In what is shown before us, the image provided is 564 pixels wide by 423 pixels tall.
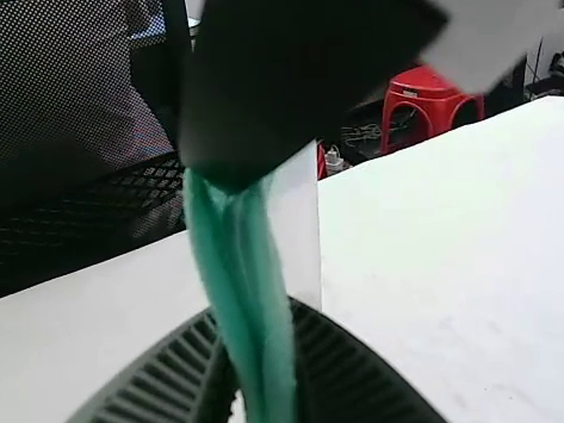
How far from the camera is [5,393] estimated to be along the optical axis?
1.223ft

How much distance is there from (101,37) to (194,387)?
2.246 feet

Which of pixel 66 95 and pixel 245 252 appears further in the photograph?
pixel 66 95

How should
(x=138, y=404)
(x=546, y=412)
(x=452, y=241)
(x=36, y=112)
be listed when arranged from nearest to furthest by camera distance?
1. (x=138, y=404)
2. (x=546, y=412)
3. (x=452, y=241)
4. (x=36, y=112)

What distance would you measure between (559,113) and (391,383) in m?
0.628

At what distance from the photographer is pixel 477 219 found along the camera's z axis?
0.468 metres

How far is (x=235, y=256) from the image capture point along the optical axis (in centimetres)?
11.6

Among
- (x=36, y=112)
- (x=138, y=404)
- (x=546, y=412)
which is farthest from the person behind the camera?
(x=36, y=112)

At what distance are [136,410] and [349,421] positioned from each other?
0.122ft

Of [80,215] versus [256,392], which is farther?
[80,215]

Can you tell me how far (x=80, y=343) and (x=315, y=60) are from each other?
38.1 centimetres

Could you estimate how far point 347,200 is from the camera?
1.729ft

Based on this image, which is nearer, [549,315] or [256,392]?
[256,392]

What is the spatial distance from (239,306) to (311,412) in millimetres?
28

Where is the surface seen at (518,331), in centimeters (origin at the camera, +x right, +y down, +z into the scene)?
(15.3, 7.8, 35.2)

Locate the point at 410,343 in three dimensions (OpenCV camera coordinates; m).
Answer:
(0.085, 0.087, 0.356)

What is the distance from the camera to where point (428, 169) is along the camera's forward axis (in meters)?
0.559

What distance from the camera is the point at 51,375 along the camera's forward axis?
380 mm

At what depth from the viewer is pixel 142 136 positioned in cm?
79.6

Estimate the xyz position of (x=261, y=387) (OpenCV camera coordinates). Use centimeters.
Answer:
(-0.4, 3.7, 11.3)

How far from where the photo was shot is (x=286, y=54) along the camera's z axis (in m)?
0.079

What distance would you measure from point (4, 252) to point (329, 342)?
2.395ft

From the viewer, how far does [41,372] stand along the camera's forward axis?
1.264 ft
